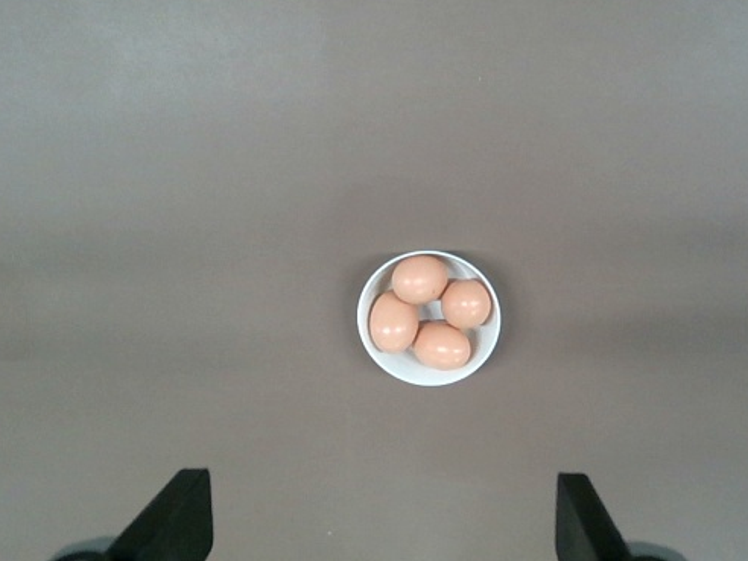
Q: i wonder if the top egg @ x=418, y=280 is wider than 0.02 m
Write 1 for yes and 0 for no.
A: 1
Q: How far into the scene is the white bowl, counting from the camera? Give it in meters. Answer in a sentence.
A: It's 0.510 m away.
Q: How far apart are the white bowl @ x=402, y=367 and the top egg @ x=418, y=280 in real space, point to point? Give it in meters. Answer in a sentence.
A: I get 0.084 m.
